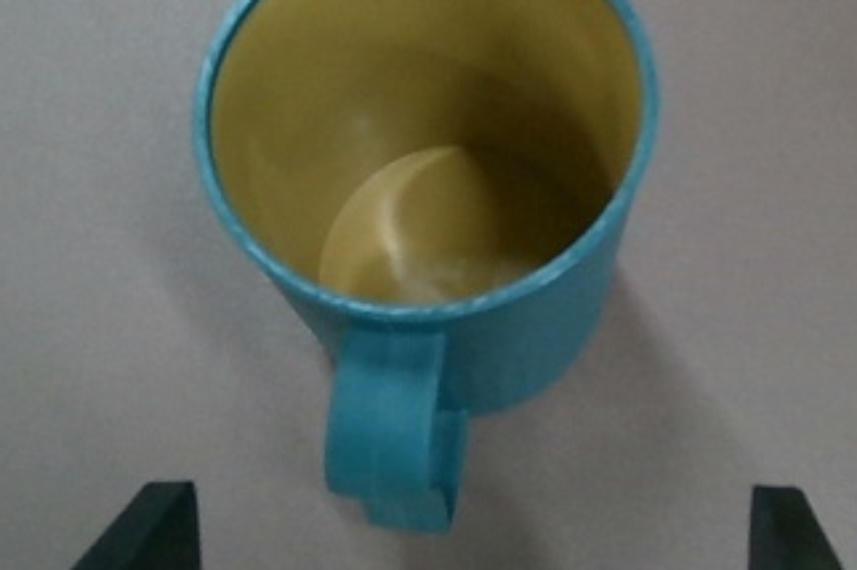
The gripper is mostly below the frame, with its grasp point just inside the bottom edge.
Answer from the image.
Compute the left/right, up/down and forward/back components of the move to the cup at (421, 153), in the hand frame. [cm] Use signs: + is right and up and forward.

[-2.2, +5.4, +12.4]

